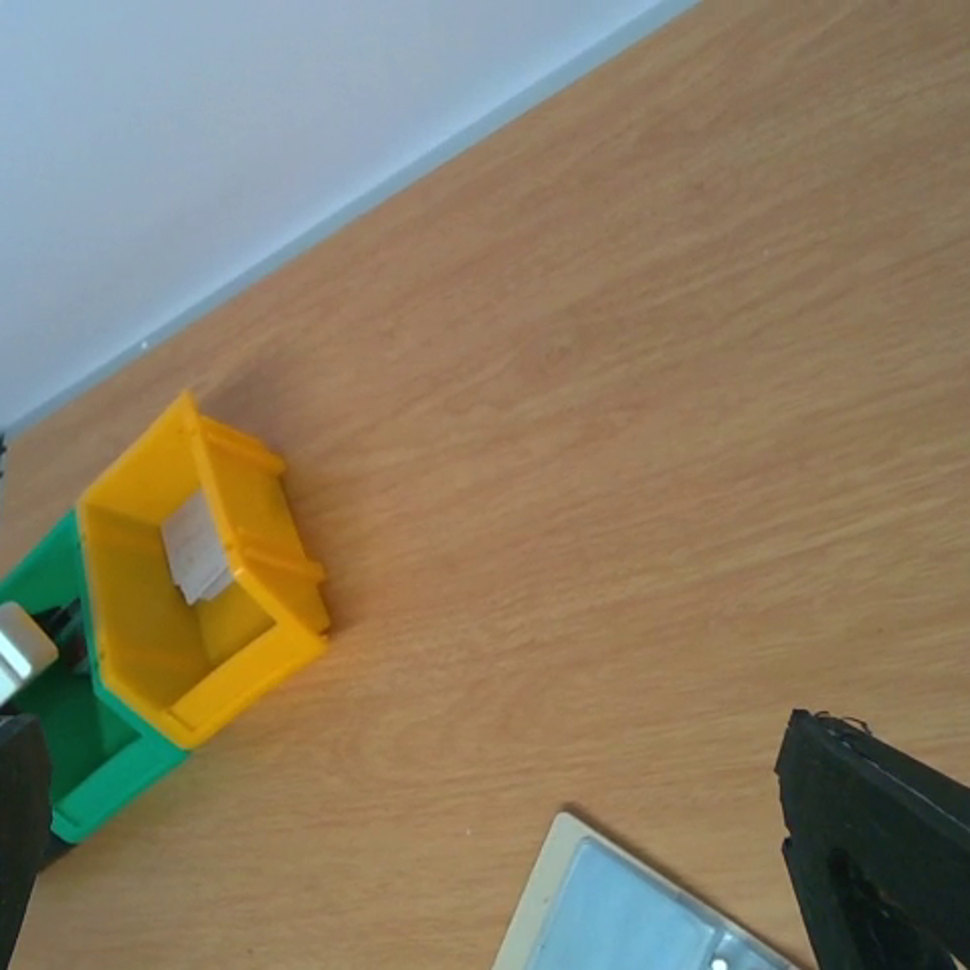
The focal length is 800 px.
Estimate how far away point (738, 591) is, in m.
0.333
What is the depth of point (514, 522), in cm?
41.0
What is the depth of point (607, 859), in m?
0.331
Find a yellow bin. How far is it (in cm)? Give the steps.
Pixel: (184, 665)
Edges: (101, 674), (282, 493)
Size in the image = sqrt((282 - 101)**2 + (674 - 493)**2) = 256 px
Physical size ~ 15.0 cm
Depth = focal length * physical size / size in the image = 800 * 15.0 / 256 = 46.9 cm
